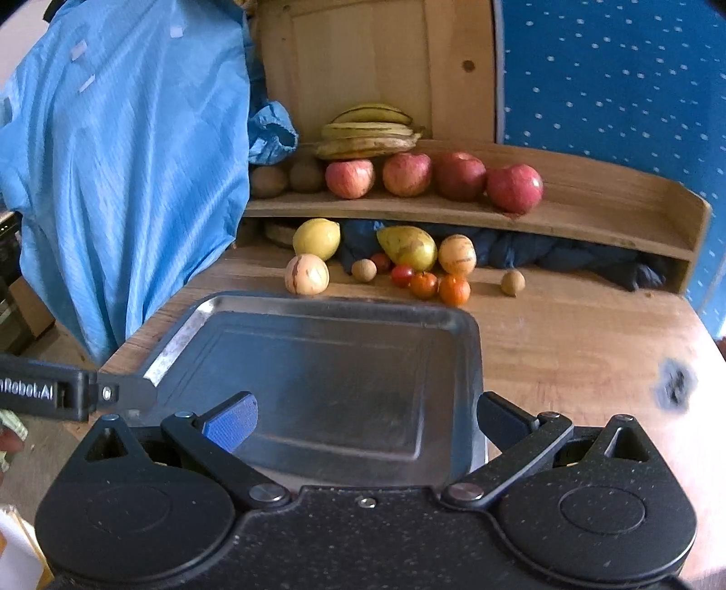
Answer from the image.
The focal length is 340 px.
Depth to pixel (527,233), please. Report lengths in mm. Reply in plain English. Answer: From where the picture was taken, pixel (527,233) is about 370 millimetres away.
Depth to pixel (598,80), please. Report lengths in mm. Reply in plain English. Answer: From where the picture was taken, pixel (598,80) is about 290 millimetres away.
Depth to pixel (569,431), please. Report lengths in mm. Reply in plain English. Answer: From where the picture was taken, pixel (569,431) is about 76 millimetres away.
